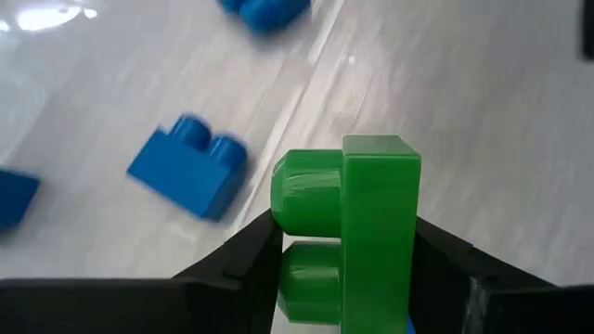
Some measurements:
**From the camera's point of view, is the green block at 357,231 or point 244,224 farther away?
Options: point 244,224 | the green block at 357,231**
point 244,224

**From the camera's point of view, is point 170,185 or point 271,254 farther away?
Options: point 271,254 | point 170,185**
point 170,185

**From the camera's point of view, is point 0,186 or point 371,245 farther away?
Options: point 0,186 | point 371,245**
point 0,186

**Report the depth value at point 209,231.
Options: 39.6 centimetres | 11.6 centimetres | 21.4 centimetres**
21.4 centimetres

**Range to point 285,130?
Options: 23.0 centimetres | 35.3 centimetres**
23.0 centimetres

